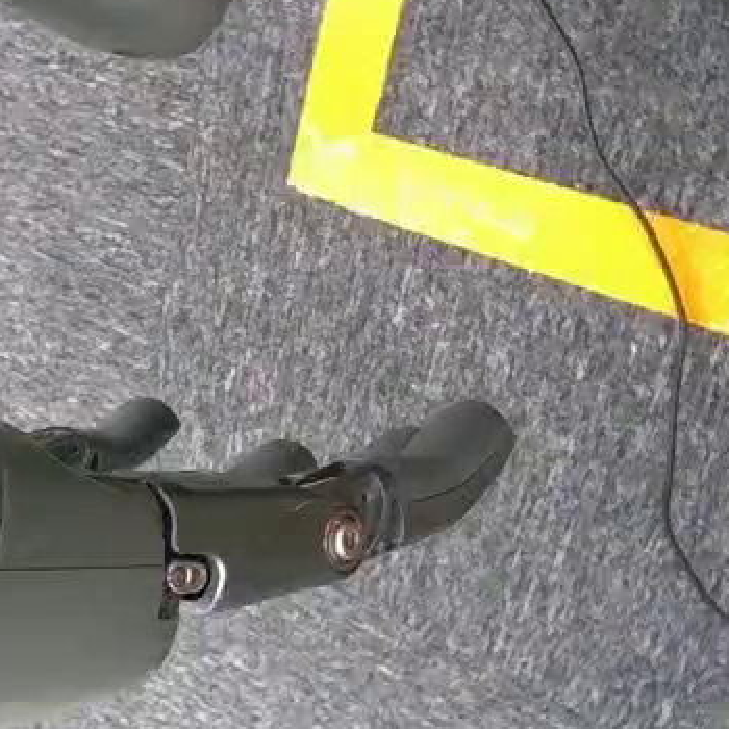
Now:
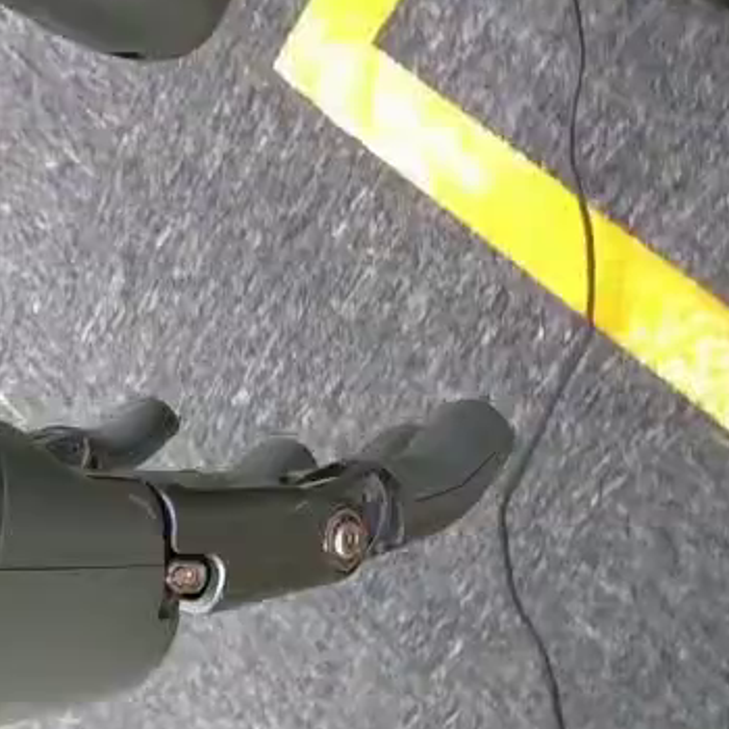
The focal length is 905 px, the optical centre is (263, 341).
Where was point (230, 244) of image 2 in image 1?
[296, 365]
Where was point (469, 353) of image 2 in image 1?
[568, 392]
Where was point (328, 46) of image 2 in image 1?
[331, 147]
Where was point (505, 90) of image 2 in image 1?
[514, 129]
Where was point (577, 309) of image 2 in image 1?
[665, 312]
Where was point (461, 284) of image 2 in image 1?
[535, 327]
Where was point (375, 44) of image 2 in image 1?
[375, 131]
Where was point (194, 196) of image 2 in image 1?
[248, 330]
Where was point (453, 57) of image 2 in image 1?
[453, 116]
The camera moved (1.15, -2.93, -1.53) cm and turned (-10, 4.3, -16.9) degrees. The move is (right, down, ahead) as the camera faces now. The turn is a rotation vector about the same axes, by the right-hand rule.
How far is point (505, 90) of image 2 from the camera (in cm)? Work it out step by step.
Match in image 1: (514, 129)
Lens distortion: small
With the camera's turn undone = (514, 129) rotated by (10, -4.3, 16.9) degrees = (529, 39)
Shift in y = 39 - 90 = -51 px
Pixels from centre = 39 - 341 = -302 px
Depth = (focal length × move down - pixels from centre × move ahead) / shift = (905 × (-2.93) - (-302) × (-1.53)) / (-51) = (-2651.65 - 462.06) / (-51) = -3113.71 / (-51) = 61.1 cm
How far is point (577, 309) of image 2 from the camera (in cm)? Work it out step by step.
Match in image 1: (665, 312)
Lens distortion: small
With the camera's turn undone = (665, 312) rotated by (10, -4.3, 16.9) degrees = (604, 264)
Shift in y = 264 - 309 = -45 px
Pixels from centre = 264 - 341 = -77 px
Depth = (focal length × move down - pixels from centre × move ahead) / shift = (905 × (-2.93) - (-77) × (-1.53)) / (-45) = (-2651.65 - 117.81) / (-45) = -2769.46 / (-45) = 61.5 cm
